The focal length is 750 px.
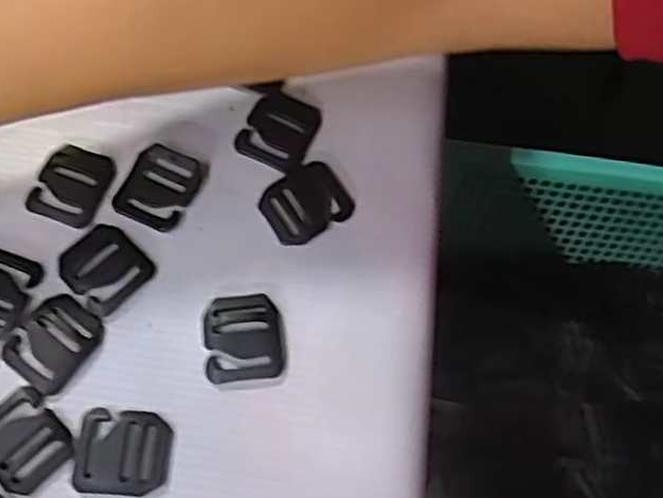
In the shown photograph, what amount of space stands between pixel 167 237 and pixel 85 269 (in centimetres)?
3.5

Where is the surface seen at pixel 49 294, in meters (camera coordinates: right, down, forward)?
(-0.114, 0.018, 0.302)

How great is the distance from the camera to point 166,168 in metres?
0.321

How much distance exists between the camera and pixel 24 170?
32.3 cm

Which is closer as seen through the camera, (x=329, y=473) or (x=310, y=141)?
(x=329, y=473)

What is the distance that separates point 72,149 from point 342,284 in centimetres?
13.2

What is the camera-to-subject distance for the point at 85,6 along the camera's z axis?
257mm

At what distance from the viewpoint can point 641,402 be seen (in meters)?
0.438

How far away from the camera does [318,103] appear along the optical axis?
0.336 metres

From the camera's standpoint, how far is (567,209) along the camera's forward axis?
44.9 cm

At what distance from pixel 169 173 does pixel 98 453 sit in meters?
0.118

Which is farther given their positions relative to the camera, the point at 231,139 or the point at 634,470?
the point at 634,470

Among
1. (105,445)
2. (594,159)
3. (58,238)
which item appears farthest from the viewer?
(594,159)

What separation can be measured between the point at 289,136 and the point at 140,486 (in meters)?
0.156

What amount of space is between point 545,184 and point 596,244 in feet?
0.227

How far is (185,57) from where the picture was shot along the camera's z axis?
0.873ft

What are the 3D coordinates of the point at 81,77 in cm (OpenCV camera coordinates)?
(-8.8, -6.1, 26.4)

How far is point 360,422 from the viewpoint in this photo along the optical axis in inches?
11.35

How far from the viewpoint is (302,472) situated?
0.925 feet

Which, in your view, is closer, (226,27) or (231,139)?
(226,27)

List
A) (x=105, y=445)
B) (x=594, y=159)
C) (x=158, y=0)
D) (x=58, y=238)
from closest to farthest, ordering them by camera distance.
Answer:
(x=158, y=0)
(x=105, y=445)
(x=58, y=238)
(x=594, y=159)

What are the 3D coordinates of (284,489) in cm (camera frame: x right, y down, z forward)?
(-1.8, 9.0, 28.0)

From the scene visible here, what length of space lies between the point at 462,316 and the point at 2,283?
10.19 inches
